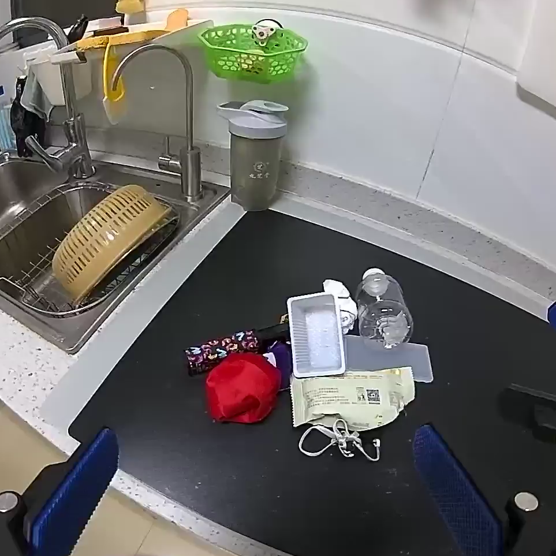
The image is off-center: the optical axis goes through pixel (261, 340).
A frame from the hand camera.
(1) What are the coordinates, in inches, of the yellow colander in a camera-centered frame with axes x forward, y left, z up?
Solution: (16.0, 7.4, 4.2)
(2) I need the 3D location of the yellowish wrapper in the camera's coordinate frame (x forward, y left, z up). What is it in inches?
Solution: (12.9, -3.3, -2.7)
